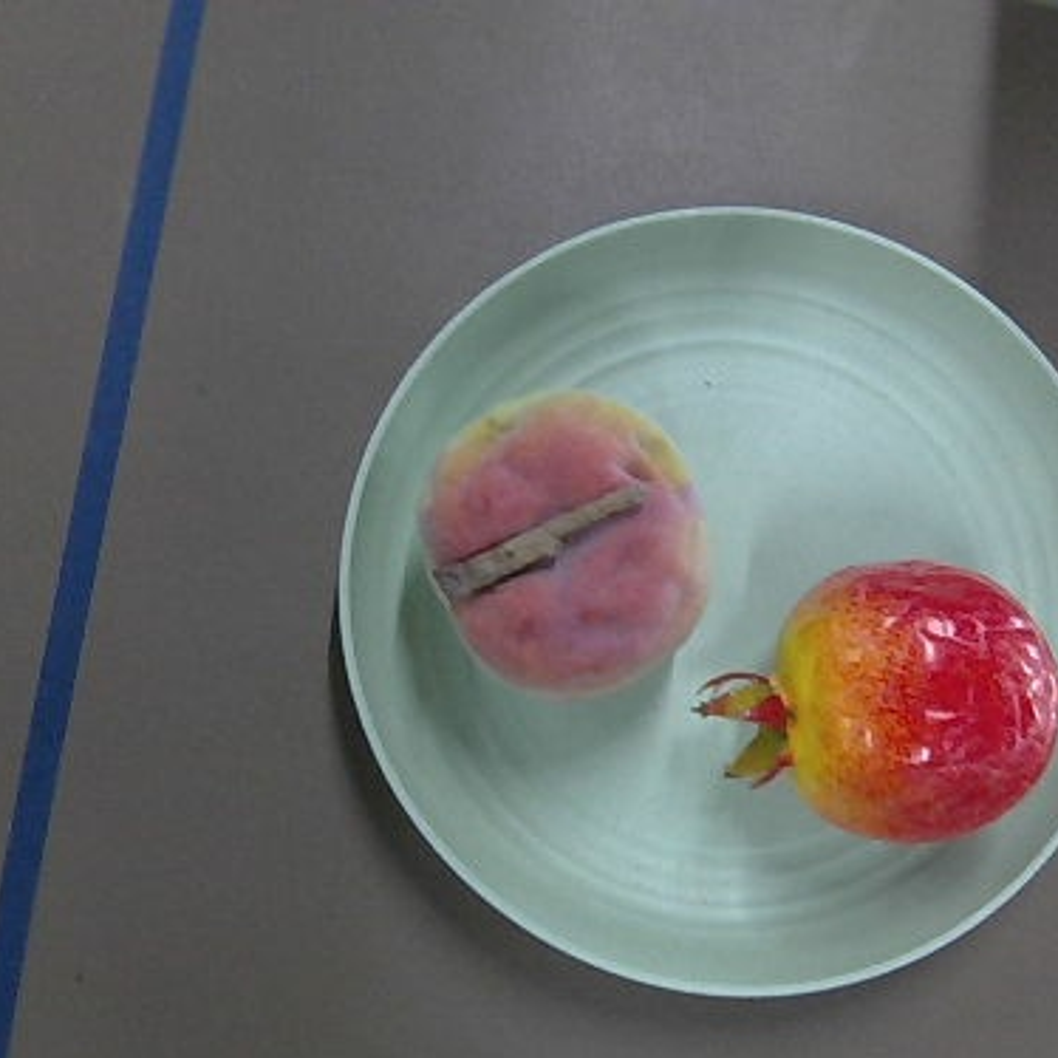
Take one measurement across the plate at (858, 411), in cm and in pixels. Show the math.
Real size ≈ 22.7 cm
Edge pixels: (738, 207), (738, 994)
Size in the image = 994 - 207 = 787 px
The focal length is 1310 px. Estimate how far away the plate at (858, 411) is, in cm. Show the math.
Depth = focal length × real size / size in the image = 1310 × 22.7 / 787 = 37.8 cm
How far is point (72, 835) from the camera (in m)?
0.37
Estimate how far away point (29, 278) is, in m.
0.39
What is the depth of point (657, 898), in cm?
37.3
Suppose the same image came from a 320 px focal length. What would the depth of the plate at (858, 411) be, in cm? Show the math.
Depth = focal length × real size / size in the image = 320 × 22.7 / 787 = 9.2 cm
